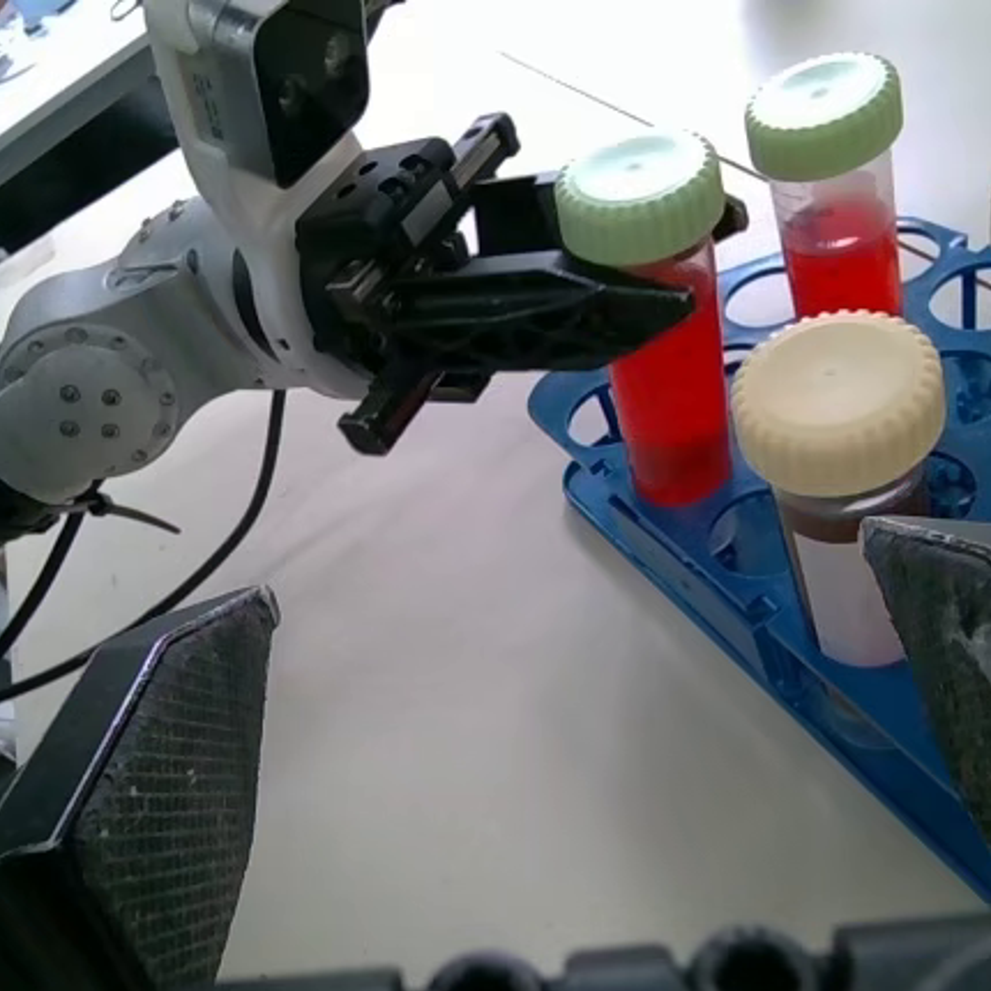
If you index the photo as a matrix with rows counted from the top, does the red tube at (669,386) sit in a later row than the green cap at (821,120)?
Options: yes | no
yes

Does the right side of the frame lie nearer to the green cap at (821,120) than the left side does?
Options: no | yes
yes

